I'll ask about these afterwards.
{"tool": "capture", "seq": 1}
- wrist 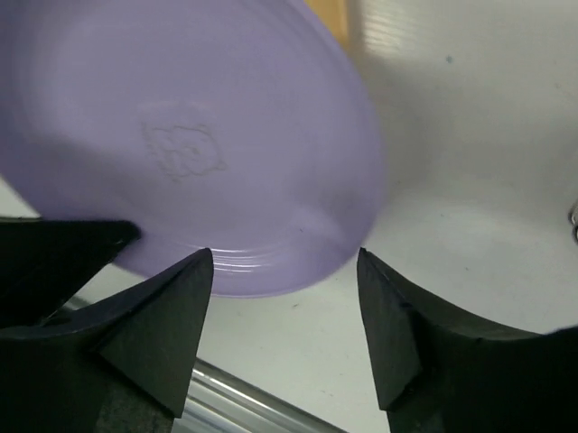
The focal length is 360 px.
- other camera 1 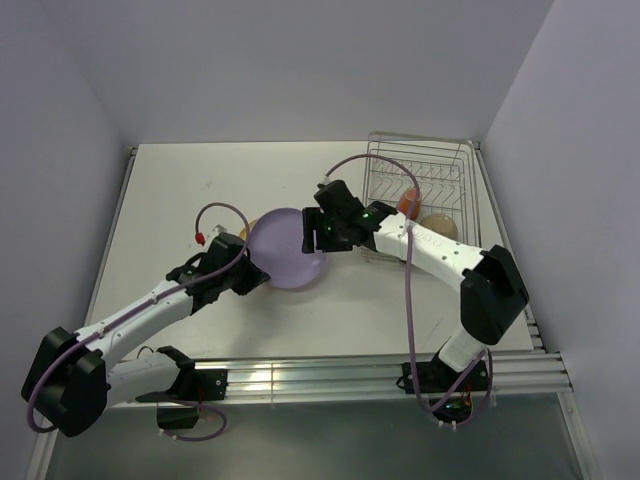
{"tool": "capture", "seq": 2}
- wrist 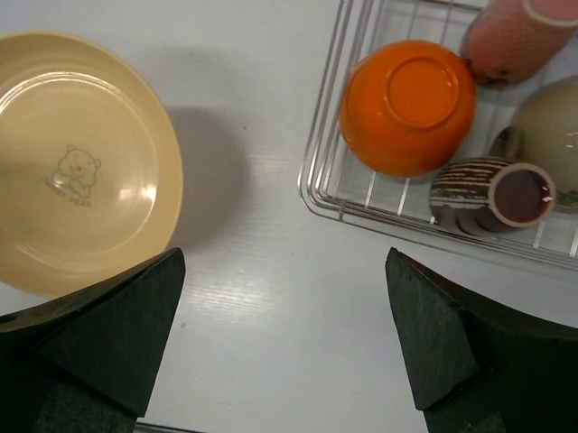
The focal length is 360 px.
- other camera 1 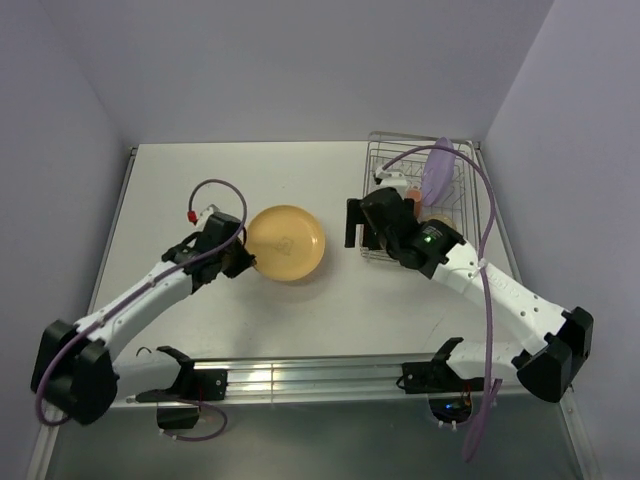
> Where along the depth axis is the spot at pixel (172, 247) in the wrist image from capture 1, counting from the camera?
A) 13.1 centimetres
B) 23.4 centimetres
B
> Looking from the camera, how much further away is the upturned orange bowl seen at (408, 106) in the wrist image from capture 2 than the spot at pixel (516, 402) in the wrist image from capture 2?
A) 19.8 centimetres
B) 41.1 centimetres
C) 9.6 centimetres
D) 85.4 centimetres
A
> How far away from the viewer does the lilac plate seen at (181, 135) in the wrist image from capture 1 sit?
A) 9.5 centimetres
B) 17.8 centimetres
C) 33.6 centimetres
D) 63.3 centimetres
B
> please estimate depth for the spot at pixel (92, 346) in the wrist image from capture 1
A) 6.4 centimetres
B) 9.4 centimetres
A
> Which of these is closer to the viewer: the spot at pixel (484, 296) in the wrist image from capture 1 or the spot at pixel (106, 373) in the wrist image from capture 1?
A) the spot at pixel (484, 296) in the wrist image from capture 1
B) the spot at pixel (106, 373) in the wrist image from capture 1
B
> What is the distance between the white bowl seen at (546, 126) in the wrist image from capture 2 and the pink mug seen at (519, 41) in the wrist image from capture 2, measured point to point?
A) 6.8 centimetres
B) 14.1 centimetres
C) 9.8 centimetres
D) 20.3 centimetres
A
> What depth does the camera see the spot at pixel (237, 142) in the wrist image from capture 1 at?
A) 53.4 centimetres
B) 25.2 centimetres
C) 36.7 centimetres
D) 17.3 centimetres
D
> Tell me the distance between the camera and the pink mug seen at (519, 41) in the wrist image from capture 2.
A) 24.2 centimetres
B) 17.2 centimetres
A
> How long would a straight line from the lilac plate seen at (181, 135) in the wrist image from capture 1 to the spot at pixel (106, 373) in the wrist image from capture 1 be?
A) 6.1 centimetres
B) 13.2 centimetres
B
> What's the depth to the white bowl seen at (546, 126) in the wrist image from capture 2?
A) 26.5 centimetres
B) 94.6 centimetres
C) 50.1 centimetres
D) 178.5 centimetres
A
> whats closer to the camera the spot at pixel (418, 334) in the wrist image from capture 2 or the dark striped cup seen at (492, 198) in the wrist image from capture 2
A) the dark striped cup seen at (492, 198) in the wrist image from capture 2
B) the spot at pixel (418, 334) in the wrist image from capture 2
B
